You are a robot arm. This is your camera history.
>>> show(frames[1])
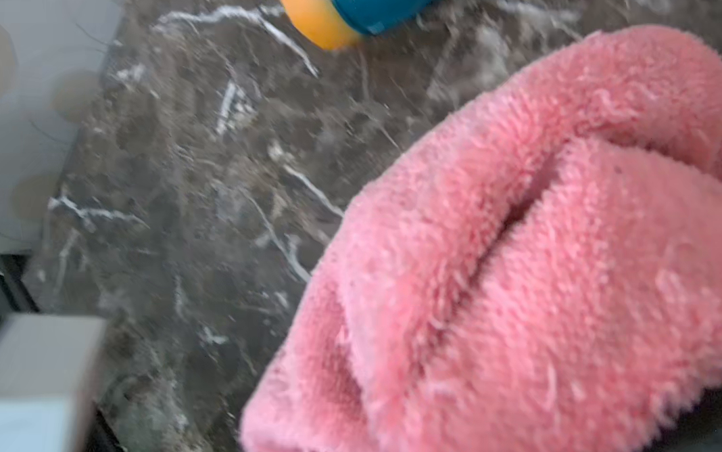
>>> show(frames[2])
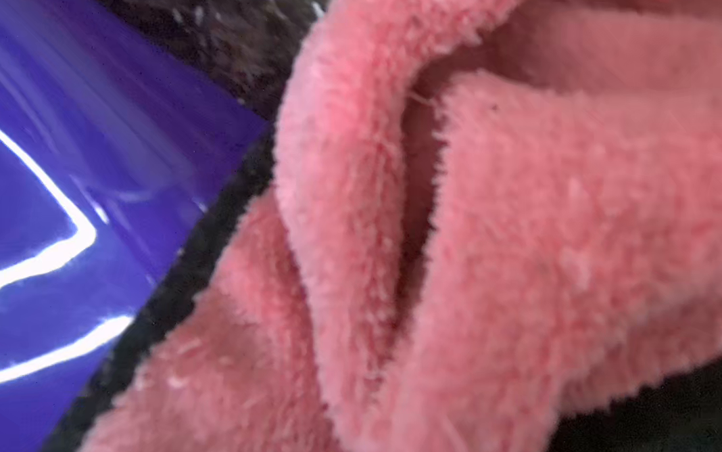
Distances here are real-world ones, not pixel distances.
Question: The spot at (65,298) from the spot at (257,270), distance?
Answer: ~7.7 cm

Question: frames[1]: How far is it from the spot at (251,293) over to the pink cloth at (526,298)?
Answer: Best guess: 28.0 cm.

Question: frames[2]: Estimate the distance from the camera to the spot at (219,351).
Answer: It's 8.6 cm away.

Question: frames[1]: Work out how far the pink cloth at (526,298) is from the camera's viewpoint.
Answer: Estimated at 6.5 cm.

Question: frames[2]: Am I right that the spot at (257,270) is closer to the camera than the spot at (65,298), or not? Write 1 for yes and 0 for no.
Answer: 1

